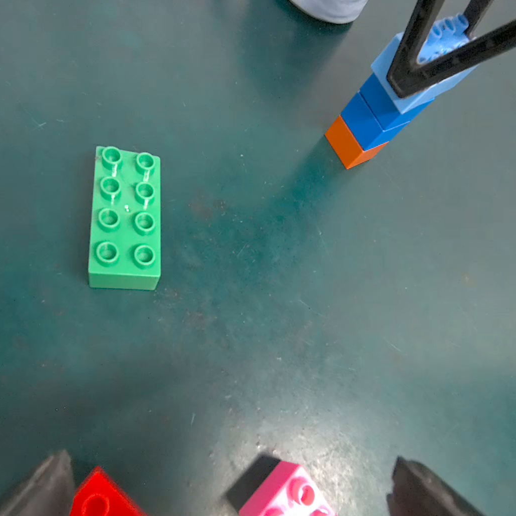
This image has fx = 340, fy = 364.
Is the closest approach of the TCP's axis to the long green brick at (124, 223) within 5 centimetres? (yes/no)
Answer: no
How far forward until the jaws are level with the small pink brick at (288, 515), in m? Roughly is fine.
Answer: 0.02
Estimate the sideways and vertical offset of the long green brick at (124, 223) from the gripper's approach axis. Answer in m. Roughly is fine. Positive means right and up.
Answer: -0.05, 0.04
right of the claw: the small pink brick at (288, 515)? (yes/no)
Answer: yes
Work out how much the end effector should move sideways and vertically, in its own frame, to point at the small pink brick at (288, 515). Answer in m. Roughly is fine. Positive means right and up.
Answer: 0.02, -0.05
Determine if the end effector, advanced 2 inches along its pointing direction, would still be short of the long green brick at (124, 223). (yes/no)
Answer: yes
